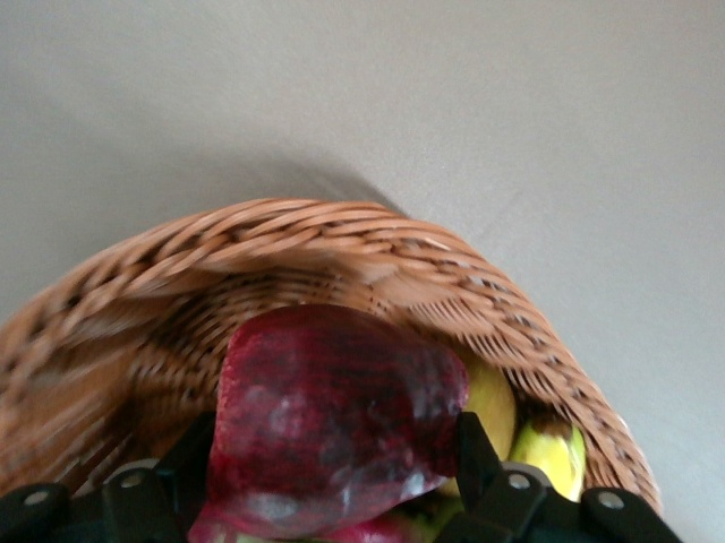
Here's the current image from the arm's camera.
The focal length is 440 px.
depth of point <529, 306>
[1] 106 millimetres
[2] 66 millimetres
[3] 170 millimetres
[3]
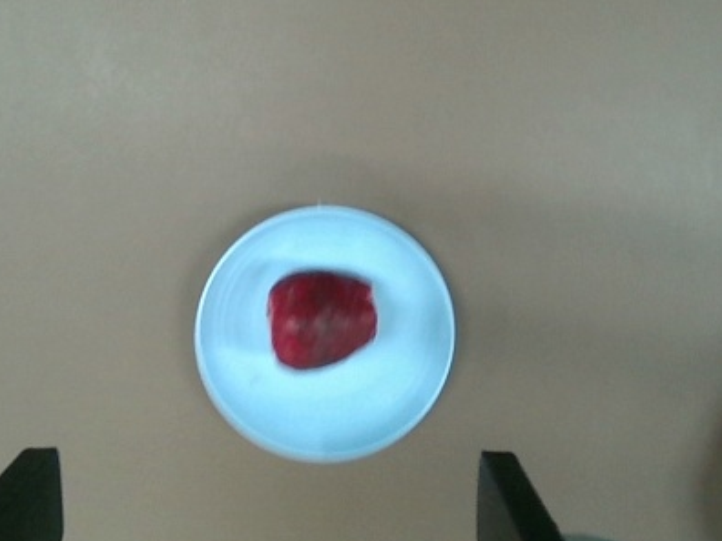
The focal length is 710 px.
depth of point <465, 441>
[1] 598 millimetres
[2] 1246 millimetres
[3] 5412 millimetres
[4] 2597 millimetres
[1]
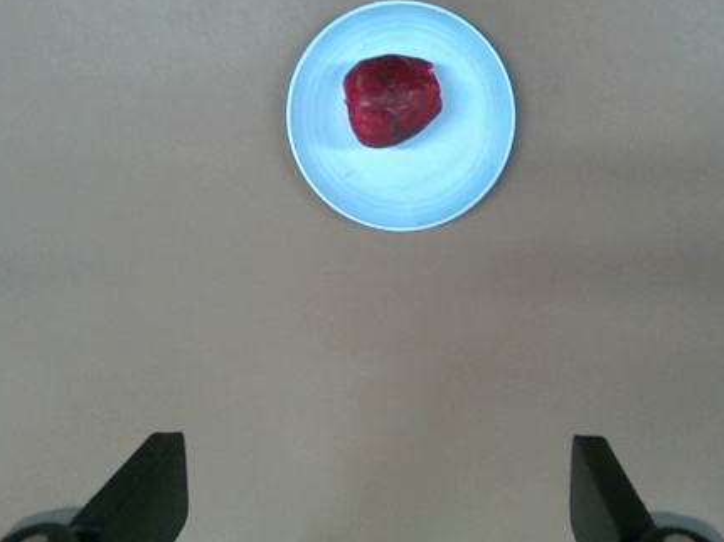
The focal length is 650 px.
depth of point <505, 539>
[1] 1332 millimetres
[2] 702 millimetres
[2]
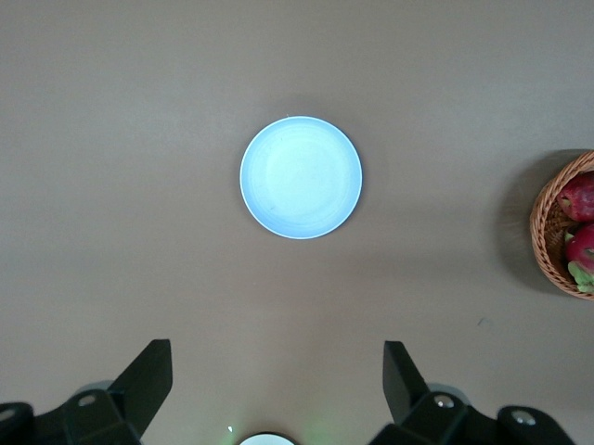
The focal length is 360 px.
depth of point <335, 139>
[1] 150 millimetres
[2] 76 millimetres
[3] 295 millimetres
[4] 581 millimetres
[4]
